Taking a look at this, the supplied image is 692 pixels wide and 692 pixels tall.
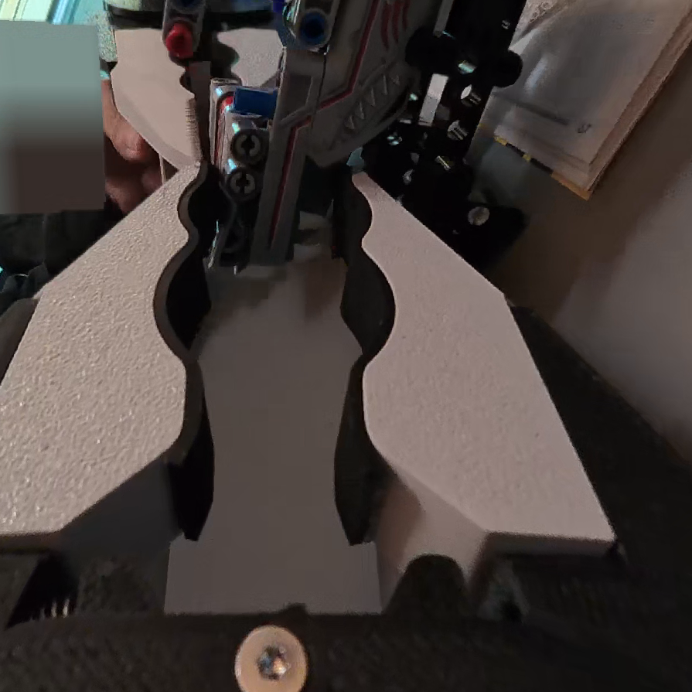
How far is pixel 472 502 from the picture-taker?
0.072 meters

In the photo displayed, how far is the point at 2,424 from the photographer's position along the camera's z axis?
0.072 m

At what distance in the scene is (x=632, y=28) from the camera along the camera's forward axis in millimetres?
131

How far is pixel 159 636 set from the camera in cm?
5.5

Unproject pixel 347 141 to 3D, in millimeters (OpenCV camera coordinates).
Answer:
(-1, -43, 122)

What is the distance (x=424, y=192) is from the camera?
0.475ft

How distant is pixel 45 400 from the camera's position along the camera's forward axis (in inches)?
2.97

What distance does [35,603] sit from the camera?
63mm

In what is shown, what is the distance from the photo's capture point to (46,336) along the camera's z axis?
0.272 ft

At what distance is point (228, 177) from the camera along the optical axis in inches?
4.82

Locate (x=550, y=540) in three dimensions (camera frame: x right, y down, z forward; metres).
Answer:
(0.020, 0.018, 0.070)
